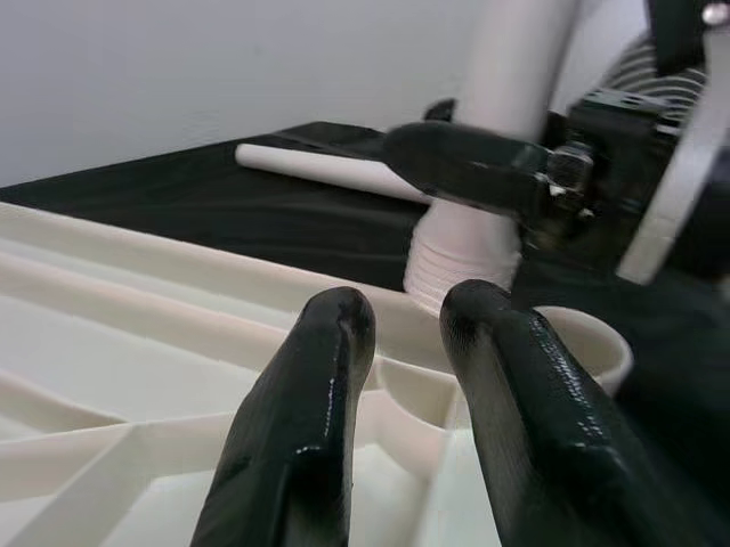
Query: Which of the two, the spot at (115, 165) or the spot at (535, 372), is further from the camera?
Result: the spot at (115, 165)
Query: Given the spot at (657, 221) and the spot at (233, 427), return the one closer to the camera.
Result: the spot at (233, 427)
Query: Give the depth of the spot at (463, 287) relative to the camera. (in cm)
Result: 9.9 cm
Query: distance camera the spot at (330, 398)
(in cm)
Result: 6.1 cm
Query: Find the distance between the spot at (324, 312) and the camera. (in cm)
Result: 8.2 cm
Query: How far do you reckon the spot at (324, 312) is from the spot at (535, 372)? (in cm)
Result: 3.7 cm
